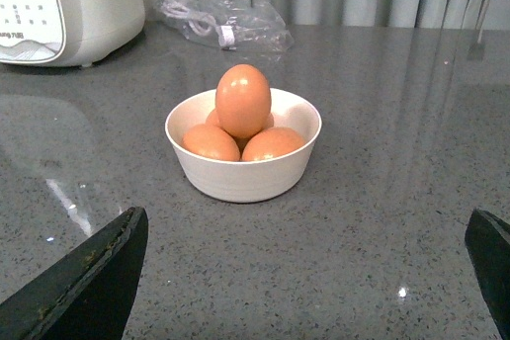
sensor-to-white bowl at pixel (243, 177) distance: 0.270 m
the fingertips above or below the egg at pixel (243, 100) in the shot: Below
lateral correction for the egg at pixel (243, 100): Left
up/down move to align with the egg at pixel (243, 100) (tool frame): Down: 0.053 m
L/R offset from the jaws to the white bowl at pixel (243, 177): Left: 0.025 m
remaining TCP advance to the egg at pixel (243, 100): 0.182 m
